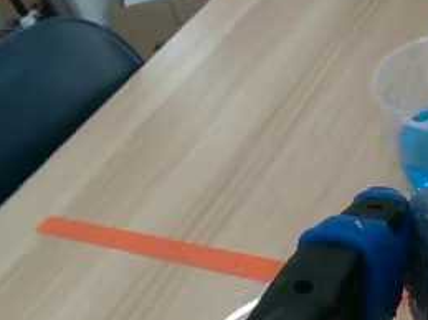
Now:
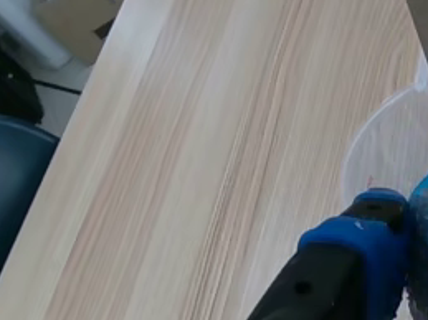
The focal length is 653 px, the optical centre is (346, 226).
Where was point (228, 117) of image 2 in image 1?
[287, 72]
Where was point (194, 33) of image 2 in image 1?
[275, 17]
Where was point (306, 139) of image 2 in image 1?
[343, 94]
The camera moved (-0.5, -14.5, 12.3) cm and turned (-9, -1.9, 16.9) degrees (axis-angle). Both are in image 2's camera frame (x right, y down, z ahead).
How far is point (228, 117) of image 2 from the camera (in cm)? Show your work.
In image 1: (287, 72)
Lens distortion: small
Without the rotation = (287, 72) rotated by (9, 1.9, -16.9) degrees = (247, -17)
Shift in y = -17 - 117 = -134 px
Pixels from centre = -17 - 226 = -243 px
Depth = (focal length × move down - pixels from centre × move ahead) / shift = (653 × (-14.5) - (-243) × 12.3) / (-134) = (-9468.5 - (-2988.9)) / (-134) = -6479.6 / (-134) = 48.4 cm
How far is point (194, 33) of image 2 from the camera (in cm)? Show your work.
In image 1: (275, 17)
Lens distortion: small
Without the rotation = (275, 17) rotated by (9, 1.9, -16.9) degrees = (216, -71)
Shift in y = -71 - 33 = -104 px
Pixels from centre = -71 - 226 = -297 px
Depth = (focal length × move down - pixels from centre × move ahead) / shift = (653 × (-14.5) - (-297) × 12.3) / (-104) = (-9468.5 - (-3653.1)) / (-104) = -5815.4 / (-104) = 55.9 cm
